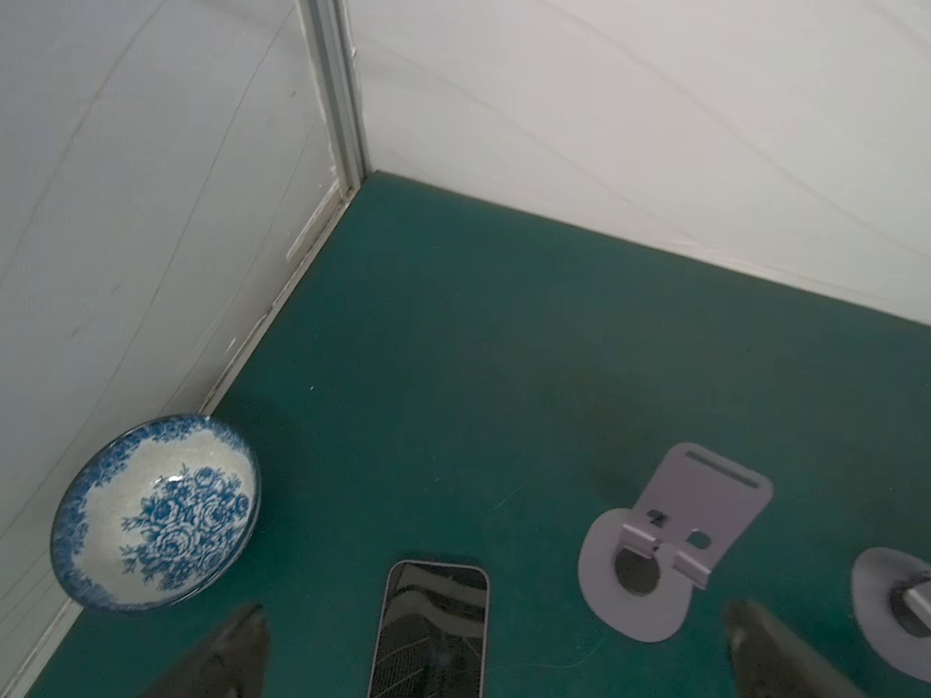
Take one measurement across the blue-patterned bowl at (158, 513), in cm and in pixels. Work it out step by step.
True size: about 11.3 cm
Opposite edges: (115, 438), (194, 594)
Size in the image = sqrt((194 - 115)^2 + (594 - 438)^2) = 175 px
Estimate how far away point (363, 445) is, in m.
0.39
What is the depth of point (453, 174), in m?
0.53
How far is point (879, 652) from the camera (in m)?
0.33
